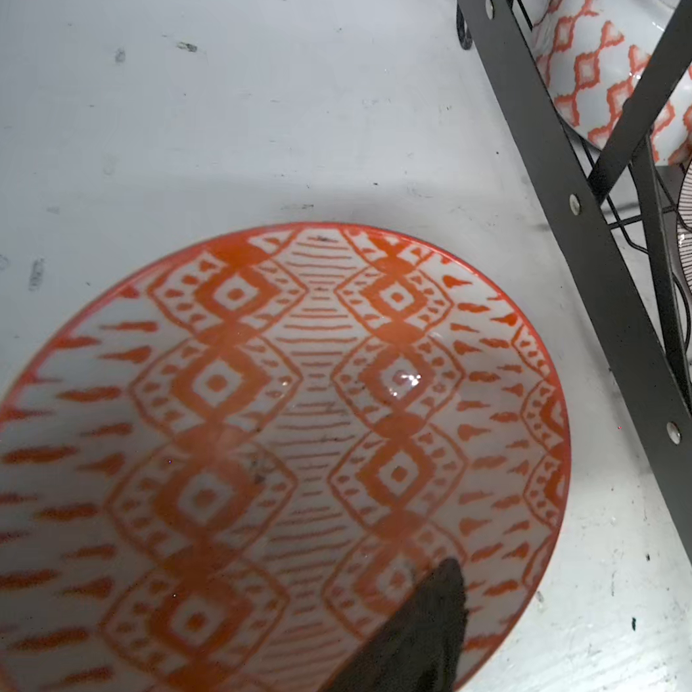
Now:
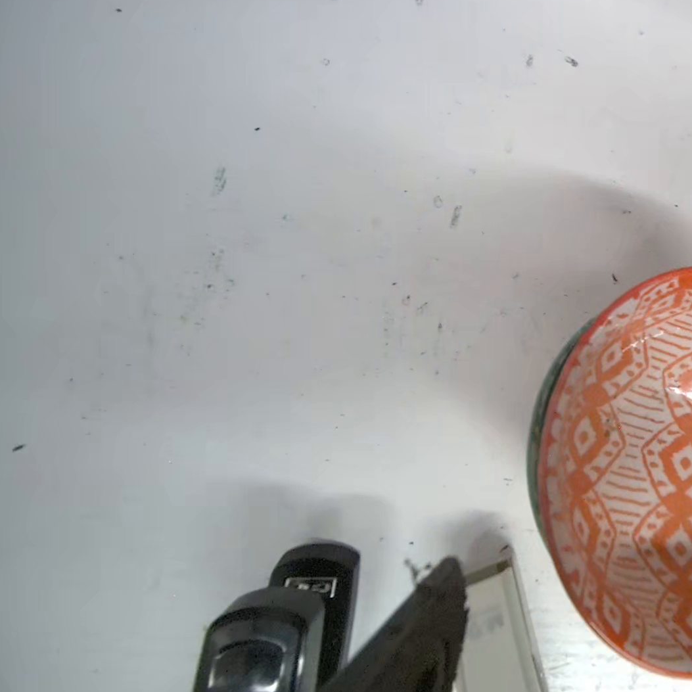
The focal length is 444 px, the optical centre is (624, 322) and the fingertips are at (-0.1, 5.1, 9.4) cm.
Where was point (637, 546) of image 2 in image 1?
[328, 602]
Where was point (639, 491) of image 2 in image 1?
[331, 531]
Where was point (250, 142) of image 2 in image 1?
out of view
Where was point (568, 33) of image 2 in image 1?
[175, 14]
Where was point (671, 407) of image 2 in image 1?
[361, 414]
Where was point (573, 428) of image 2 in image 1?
[169, 493]
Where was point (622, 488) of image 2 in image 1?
[301, 538]
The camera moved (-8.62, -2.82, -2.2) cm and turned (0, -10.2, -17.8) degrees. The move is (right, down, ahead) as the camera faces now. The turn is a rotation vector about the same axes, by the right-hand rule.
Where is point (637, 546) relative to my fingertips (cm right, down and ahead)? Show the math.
Match in image 1: (328, 602)
Lens distortion: small
Corrected for the turn = (328, 602) rotated by (0, 10.2, 17.8) degrees = (369, 491)
Disparity in x = 369 - 637 = -268 px
Pixels from centre = 369 - 624 = -255 px
Depth = (focal length * move right - pixels from centre * move ahead) / disparity = (444 * (-8.62) - (-255) * (-2.2)) / (-268) = (-3827.28 - 561) / (-268) = -4388.28 / (-268) = 16.4 cm
Right of the camera ≈ 0.5 cm
Down from the camera ≈ 7.7 cm
From the fingertips = (right, down, depth) - fingertips = (0.5, 7.7, 16.4) - (-0.1, 5.1, 9.4) = (0.6, 2.6, 7.0) cm
Between the fingers? no
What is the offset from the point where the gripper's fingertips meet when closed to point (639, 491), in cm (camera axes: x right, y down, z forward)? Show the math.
Match in image 1: (331, 531)
Lens distortion: small
Corrected for the turn = (331, 531) rotated by (0, 10.2, 17.8) degrees = (390, 432)
Disparity in x = 390 - 639 = -249 px
Pixels from centre = 390 - 624 = -234 px
Depth = (focal length * move right - pixels from centre * move ahead) / disparity = (444 * (-8.62) - (-234) * (-2.2)) / (-249) = (-3827.28 - 514.8) / (-249) = -4342.08 / (-249) = 17.4 cm
Right of the camera ≈ 0.6 cm
Down from the camera ≈ 6.2 cm
From the fingertips = (right, down, depth) - fingertips = (0.6, 6.2, 17.4) - (-0.1, 5.1, 9.4) = (0.7, 1.1, 8.0) cm
Between the fingers? no
